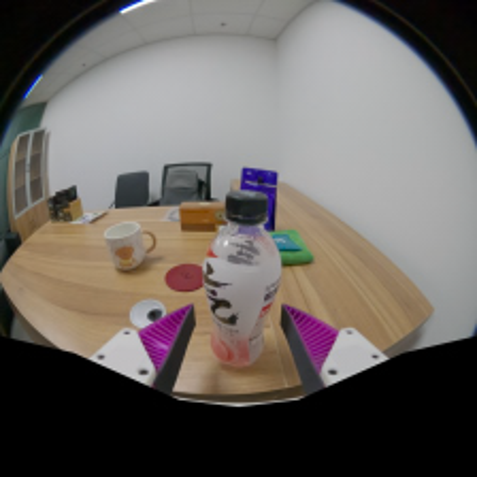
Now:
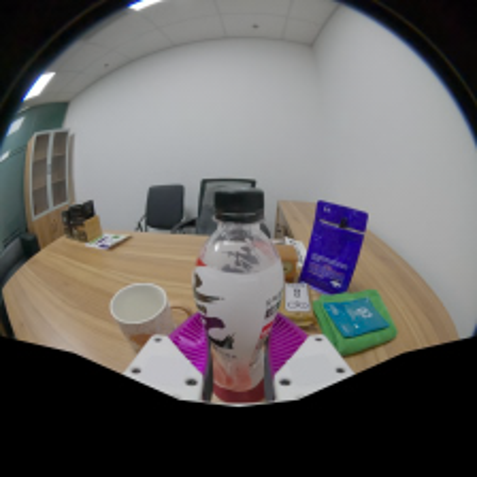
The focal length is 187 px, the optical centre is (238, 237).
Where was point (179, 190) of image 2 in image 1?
[145, 176]
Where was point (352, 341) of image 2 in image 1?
hidden
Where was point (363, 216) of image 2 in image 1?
[274, 174]
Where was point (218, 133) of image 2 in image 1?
[179, 122]
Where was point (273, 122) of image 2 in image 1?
[229, 111]
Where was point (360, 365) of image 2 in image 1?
hidden
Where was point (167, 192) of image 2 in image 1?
[133, 179]
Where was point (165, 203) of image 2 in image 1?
[132, 188]
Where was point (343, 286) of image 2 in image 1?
[266, 227]
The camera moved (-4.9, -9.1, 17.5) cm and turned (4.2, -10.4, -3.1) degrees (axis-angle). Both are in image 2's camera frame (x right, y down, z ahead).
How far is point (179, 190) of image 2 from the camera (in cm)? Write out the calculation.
Match in image 1: (145, 176)
Lens distortion: too large to triangulate
Depth ≈ 149.4 cm
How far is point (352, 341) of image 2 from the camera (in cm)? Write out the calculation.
Match in image 1: hidden, so can't triangulate
Depth ≈ 21.7 cm
